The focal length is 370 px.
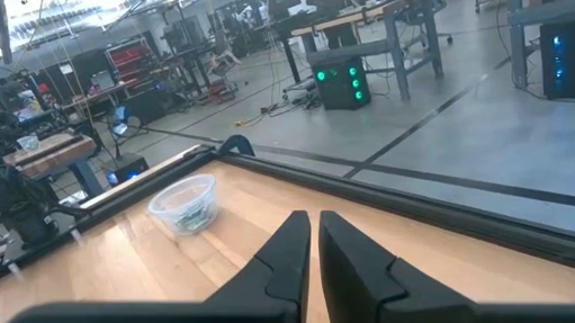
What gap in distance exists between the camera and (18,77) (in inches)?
143.82

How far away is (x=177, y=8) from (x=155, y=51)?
1.855 feet

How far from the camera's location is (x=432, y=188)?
2113mm

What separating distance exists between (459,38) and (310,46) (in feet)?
5.192

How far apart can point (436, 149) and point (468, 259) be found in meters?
2.389

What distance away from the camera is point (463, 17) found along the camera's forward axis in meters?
3.584

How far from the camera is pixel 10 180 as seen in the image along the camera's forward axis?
0.588 m

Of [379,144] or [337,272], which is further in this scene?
[379,144]

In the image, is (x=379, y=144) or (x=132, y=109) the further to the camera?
(x=132, y=109)

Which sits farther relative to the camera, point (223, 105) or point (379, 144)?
point (223, 105)

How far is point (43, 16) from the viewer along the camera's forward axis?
3.776 metres

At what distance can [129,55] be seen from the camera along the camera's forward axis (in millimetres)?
4287

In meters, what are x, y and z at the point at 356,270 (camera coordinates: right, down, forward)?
(0.014, 0.022, 0.073)

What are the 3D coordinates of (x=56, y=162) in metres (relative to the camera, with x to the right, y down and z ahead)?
(-1.074, 0.005, 1.670)

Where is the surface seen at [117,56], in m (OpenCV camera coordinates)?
(-1.975, -1.215, 4.219)

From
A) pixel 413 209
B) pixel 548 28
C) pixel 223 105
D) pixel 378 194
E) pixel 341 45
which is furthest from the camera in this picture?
pixel 223 105

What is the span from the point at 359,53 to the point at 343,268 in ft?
11.973

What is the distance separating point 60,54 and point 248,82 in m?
2.125

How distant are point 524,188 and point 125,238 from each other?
193.4 cm

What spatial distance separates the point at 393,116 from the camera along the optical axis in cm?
328.0

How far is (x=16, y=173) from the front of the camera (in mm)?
606

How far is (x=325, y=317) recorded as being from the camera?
0.314 metres

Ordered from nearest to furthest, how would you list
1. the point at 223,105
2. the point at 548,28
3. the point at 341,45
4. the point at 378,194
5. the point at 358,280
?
the point at 358,280, the point at 378,194, the point at 548,28, the point at 341,45, the point at 223,105
